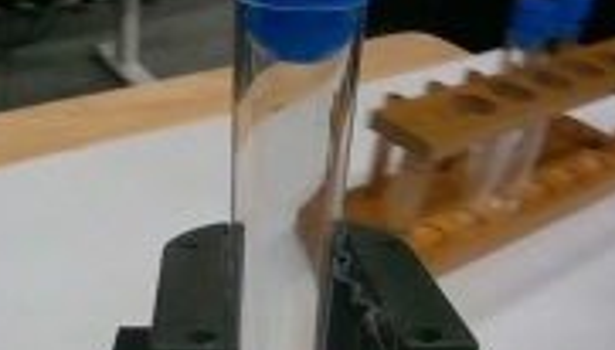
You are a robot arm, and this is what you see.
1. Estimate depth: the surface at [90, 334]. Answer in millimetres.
300 mm or so.
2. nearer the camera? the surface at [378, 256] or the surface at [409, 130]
The surface at [378, 256] is in front.
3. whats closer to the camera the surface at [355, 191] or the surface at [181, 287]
That would be the surface at [181, 287].
